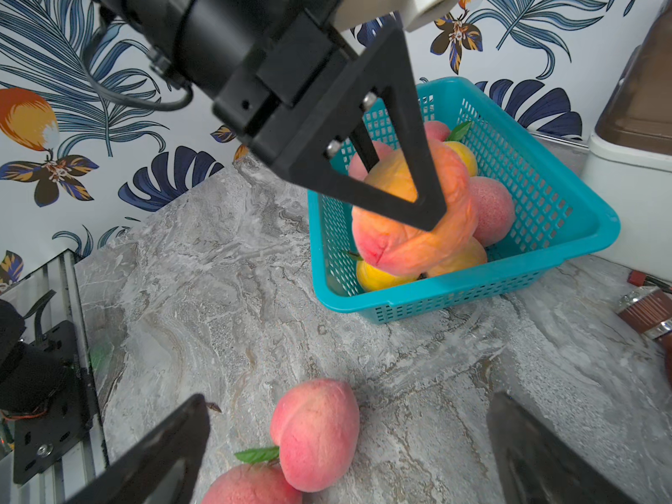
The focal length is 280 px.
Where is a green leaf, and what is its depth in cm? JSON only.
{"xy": [269, 453], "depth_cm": 23.3}
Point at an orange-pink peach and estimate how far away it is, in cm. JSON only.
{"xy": [252, 484], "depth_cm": 21.1}
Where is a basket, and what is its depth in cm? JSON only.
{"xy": [564, 226], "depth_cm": 27.3}
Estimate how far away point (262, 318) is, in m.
0.372
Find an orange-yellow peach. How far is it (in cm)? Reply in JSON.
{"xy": [317, 419], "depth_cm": 21.7}
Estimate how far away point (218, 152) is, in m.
0.680
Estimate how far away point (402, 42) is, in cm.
10.3
